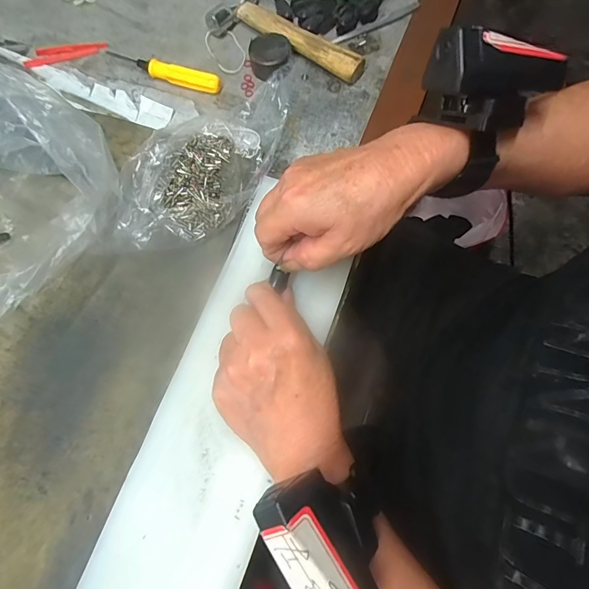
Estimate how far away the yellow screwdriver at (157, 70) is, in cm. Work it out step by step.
Edges: (106, 53), (221, 82)
True size across the line of sight ≈ 11.1 cm
Size in pixels = sqrt((221 - 106)^2 + (82 - 53)^2) = 119 px
Focal length ≈ 390 px
Depth = focal length * true size / size in pixels = 390 * 11.1 / 119 = 36.4 cm
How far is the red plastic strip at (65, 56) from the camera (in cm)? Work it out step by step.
Edges: (24, 61), (108, 47)
True size across the line of sight ≈ 8.4 cm
Size in pixels = sqrt((108 - 24)^2 + (61 - 47)^2) = 85 px
Depth = focal length * true size / size in pixels = 390 * 8.4 / 85 = 38.5 cm
